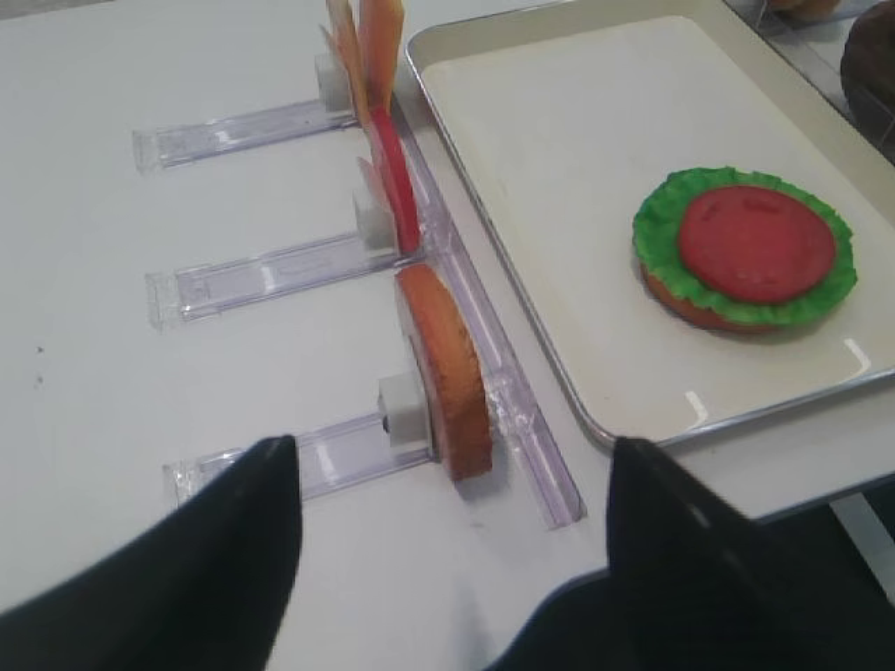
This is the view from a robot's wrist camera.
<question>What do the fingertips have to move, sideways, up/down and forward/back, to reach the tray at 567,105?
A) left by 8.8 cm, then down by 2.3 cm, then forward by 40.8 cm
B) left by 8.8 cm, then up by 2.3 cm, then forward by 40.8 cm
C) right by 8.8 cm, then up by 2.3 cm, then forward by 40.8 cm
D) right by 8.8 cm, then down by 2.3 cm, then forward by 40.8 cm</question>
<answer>C) right by 8.8 cm, then up by 2.3 cm, then forward by 40.8 cm</answer>
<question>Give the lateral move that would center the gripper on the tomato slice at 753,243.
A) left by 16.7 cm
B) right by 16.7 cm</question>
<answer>B) right by 16.7 cm</answer>
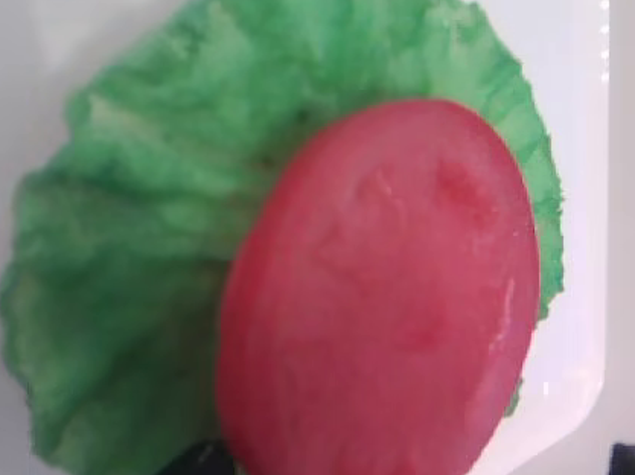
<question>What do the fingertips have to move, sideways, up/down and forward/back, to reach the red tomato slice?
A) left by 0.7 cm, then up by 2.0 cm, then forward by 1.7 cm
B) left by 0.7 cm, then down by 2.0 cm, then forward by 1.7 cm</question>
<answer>A) left by 0.7 cm, then up by 2.0 cm, then forward by 1.7 cm</answer>
